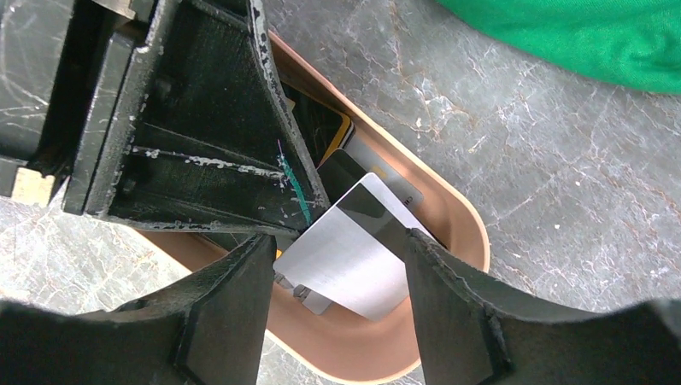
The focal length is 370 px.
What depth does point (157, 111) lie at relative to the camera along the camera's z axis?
101mm

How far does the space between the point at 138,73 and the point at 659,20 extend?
20.2 centimetres

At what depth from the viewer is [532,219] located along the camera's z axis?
0.202 metres

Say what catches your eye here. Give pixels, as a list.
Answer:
- silver card (350,265)

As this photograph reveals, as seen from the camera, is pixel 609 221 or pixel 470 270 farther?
pixel 609 221

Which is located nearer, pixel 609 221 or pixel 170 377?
pixel 170 377

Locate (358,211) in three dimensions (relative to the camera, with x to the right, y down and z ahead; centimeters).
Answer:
(0.7, 0.8, 14.8)

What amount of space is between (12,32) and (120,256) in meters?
0.152

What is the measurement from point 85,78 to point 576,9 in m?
0.180

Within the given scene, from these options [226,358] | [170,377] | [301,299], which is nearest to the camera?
[170,377]

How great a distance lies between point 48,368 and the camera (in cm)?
3.9

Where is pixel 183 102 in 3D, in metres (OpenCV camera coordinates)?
(-0.043, -0.025, 0.102)

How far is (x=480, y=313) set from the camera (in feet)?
0.223

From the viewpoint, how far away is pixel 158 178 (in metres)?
0.111

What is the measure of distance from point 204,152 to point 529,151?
16.8cm

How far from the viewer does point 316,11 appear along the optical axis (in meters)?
0.187

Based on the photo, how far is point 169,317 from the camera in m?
0.061

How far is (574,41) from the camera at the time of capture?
17.1 centimetres
